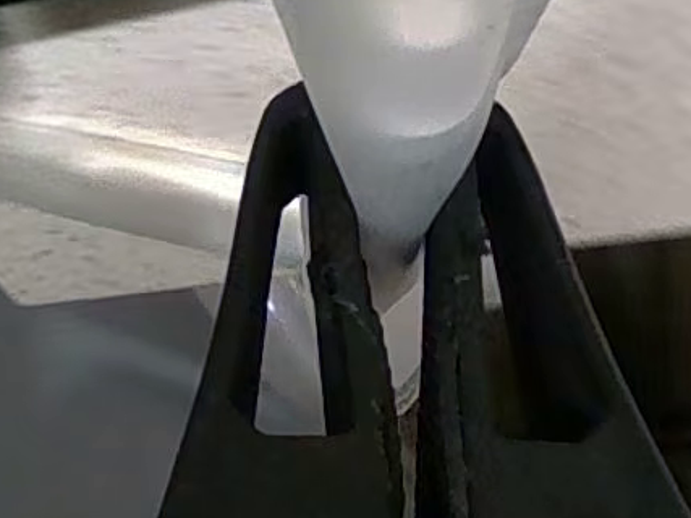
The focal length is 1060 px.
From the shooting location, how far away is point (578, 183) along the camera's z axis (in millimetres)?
275

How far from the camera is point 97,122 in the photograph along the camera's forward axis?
0.950ft

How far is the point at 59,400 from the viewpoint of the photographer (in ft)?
4.834

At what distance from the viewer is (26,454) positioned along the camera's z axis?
1.456 meters

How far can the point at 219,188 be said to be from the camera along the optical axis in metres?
0.291

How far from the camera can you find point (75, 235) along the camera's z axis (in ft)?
1.100

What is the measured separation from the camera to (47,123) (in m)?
0.292

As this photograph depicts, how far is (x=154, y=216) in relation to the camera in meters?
0.301

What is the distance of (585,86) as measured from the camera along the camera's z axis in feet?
0.816
